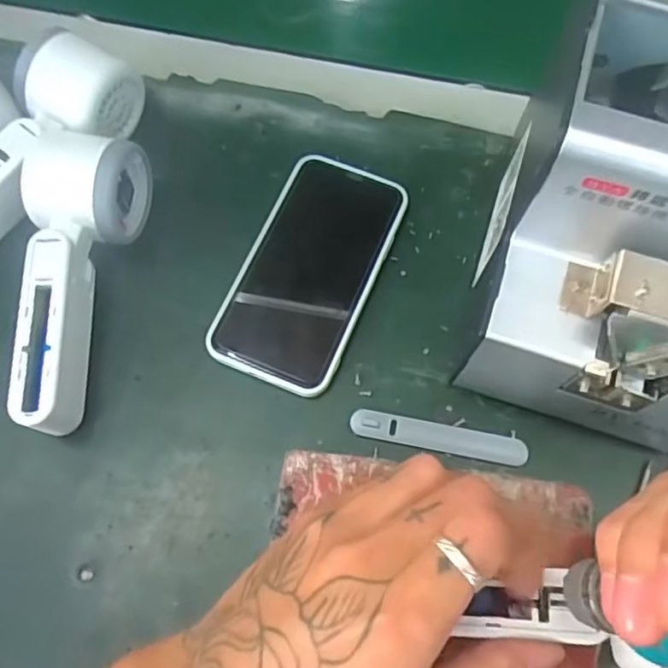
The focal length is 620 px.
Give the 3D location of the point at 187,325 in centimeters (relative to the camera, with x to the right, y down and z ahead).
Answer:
(-8.2, -0.5, 34.8)

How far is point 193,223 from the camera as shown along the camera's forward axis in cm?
37.4

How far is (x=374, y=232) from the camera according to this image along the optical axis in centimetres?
37.1

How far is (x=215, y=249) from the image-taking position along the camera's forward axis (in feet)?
1.202

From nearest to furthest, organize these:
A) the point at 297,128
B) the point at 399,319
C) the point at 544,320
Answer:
the point at 544,320
the point at 399,319
the point at 297,128

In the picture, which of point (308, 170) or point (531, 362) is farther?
point (308, 170)

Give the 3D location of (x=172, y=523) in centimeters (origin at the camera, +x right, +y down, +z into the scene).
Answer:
(-8.3, 9.7, 32.0)

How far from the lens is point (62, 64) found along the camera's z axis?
35.9cm

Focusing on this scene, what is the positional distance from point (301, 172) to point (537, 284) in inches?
6.79

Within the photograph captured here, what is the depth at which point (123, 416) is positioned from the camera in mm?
338

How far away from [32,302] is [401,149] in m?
0.238

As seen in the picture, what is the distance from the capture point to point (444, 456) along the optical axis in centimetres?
33.6

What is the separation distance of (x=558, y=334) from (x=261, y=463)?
0.163 metres

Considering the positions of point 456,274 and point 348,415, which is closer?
point 348,415

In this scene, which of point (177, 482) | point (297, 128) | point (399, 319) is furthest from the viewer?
point (297, 128)

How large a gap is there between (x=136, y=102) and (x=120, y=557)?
269 millimetres

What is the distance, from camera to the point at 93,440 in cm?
33.5

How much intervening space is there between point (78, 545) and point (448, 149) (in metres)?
0.315

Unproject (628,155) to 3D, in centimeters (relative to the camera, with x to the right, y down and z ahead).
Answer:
(11.2, -6.8, 23.8)

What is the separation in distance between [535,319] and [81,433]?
24.0 centimetres

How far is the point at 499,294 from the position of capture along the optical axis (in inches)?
11.15

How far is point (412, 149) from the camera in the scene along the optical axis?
402 millimetres
